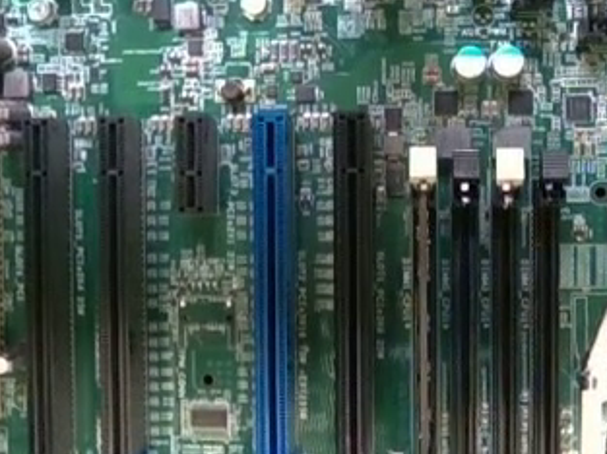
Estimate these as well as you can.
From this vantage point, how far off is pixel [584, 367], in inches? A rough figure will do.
7 in
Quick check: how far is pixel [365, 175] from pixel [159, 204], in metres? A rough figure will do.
0.06 m
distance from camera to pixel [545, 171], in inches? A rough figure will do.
7 in
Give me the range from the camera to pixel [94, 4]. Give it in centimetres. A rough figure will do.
21 cm
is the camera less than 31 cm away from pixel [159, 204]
Yes
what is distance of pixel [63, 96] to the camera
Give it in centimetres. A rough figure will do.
21 cm
